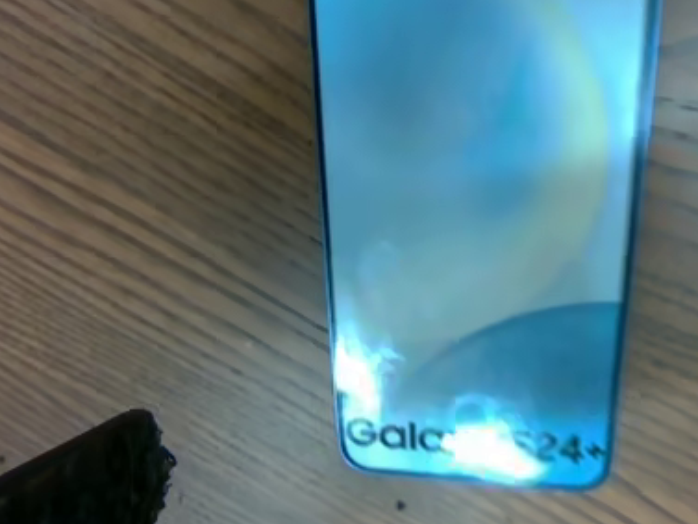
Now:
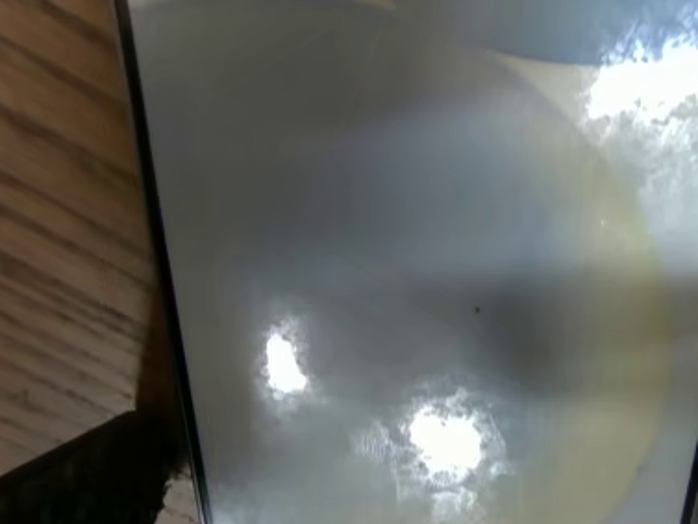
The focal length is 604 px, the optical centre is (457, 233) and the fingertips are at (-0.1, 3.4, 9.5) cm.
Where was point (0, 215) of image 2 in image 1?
[222, 60]
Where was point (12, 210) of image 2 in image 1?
[228, 56]
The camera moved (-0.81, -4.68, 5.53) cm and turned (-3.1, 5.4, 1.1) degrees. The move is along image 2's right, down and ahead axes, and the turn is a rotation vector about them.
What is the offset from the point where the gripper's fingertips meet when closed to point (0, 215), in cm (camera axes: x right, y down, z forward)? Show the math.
Same point in image 1: (222, 60)
Lens distortion: small
Corrected for the turn = (222, 60) rotated by (3.1, -5.4, -1.1) degrees = (145, 21)
Shift in y = 21 − 215 = -194 px
Pixels from centre = 21 − 233 = -212 px
Depth = (focal length × move down − pixels from centre × move ahead) ÷ shift = (604 × (-4.68) − (-212) × 5.53) ÷ (-194) = (-2826.72 − (-1172.36)) ÷ (-194) = -1654.36 ÷ (-194) = 8.5 cm
Right of the camera = (x − centre x) × depth ÷ focal length = (0 − 457) × 8.5 ÷ 604 = -6.4 cm
Down from the camera = (y − centre y) × depth ÷ focal length = (215 − 233) × 8.5 ÷ 604 = -0.3 cm
From the fingertips = (right, down, depth) − fingertips = (-6.4, -0.3, 8.5) − (-0.1, 3.4, 9.5) = (-6.3, -3.7, -1.0) cm
Is that point where the fingertips would close? no
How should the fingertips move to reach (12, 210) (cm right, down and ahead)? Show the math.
Same point in image 1: (228, 56)
Lens distortion: small
Corrected for the turn = (228, 56) rotated by (3.1, -5.4, -1.1) degrees = (151, 17)
Shift in y = 17 − 210 = -193 px
Pixels from centre = 17 − 233 = -216 px
Depth = (focal length × move down − pixels from centre × move ahead) ÷ shift = (604 × (-4.68) − (-216) × 5.53) ÷ (-193) = (-2826.72 − (-1194.48)) ÷ (-193) = -1632.24 ÷ (-193) = 8.5 cm
Right of the camera = (x − centre x) × depth ÷ focal length = (12 − 457) × 8.5 ÷ 604 = -6.3 cm
Down from the camera = (y − centre y) × depth ÷ focal length = (210 − 233) × 8.5 ÷ 604 = -0.3 cm
From the fingertips = (right, down, depth) − fingertips = (-6.3, -0.3, 8.5) − (-0.1, 3.4, 9.5) = (-6.2, -3.7, -1.0) cm
Is that point where the fingertips would close? no
